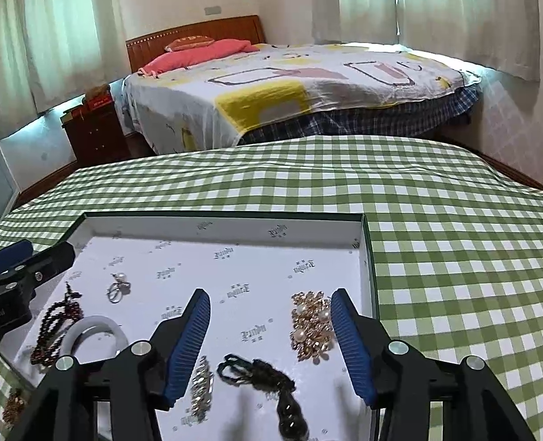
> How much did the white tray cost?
I can't tell the tray's price from a photo.
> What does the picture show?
Black gripper fingers reach over a white tray of small jewelry-like items on a green-and-white checked surface, with a bed behind.
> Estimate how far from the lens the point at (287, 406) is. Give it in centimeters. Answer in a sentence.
The point at (287, 406) lies at roughly 13.0cm from the camera.
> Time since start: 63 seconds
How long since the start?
63 seconds.
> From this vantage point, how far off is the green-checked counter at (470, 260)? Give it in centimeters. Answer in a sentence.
The picture puts the green-checked counter at (470, 260) at a depth of 20.8cm.
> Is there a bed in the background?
Yes, there is.
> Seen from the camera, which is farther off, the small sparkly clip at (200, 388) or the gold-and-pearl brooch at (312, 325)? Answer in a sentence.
Comparing the gold-and-pearl brooch at (312, 325) and the small sparkly clip at (200, 388), the more distant object is the gold-and-pearl brooch.
